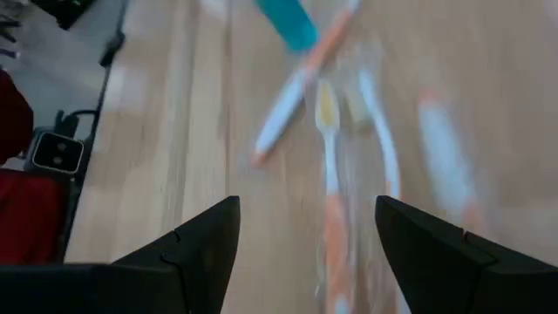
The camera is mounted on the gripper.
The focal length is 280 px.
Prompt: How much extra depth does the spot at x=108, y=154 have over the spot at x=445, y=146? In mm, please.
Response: around 188 mm

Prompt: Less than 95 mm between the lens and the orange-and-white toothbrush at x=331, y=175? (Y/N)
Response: N

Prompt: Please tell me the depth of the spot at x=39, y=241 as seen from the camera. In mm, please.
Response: around 303 mm

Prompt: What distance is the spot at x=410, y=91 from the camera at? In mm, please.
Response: around 141 mm

